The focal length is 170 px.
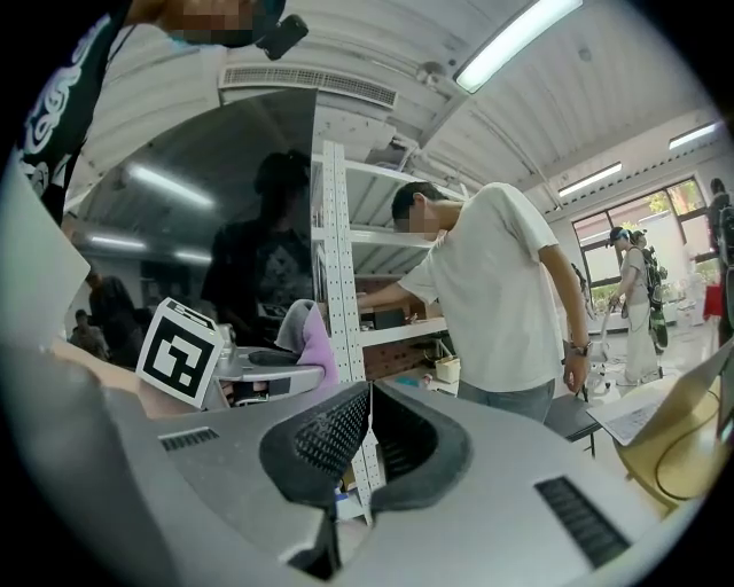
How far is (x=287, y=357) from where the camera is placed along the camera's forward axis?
0.225 metres

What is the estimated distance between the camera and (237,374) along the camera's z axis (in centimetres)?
14.0

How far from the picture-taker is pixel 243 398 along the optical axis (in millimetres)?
147

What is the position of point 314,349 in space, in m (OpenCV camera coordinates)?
(-0.073, 0.077, 0.216)

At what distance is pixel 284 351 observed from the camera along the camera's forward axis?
0.234m

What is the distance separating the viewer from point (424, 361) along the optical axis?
177.2 centimetres

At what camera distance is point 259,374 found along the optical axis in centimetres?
15.4

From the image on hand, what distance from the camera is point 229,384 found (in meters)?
0.147

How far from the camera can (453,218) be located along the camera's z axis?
0.586m

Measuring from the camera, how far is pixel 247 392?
0.150 meters

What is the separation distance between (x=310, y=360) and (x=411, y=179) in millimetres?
1181

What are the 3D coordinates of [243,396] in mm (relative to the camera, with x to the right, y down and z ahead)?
(-139, 116, 148)

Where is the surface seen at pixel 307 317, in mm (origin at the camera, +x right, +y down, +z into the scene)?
(-86, 36, 231)
